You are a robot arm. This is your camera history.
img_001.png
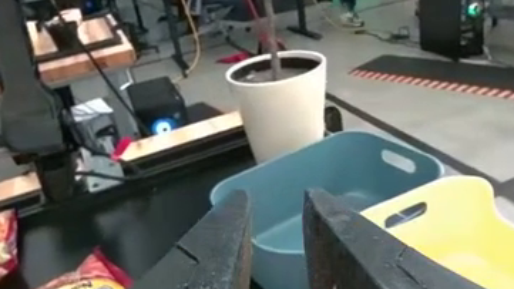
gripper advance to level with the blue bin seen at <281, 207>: 356 mm
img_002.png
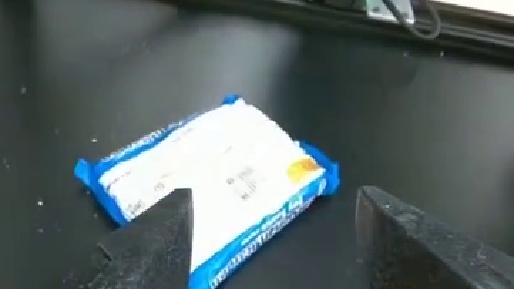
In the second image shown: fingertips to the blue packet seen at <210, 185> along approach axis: 167 mm
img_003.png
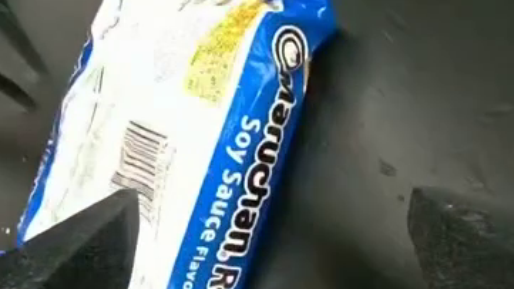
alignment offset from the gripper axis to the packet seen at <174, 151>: Left: 30 mm / up: 4 mm
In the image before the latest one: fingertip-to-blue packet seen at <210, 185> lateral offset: Left: 31 mm
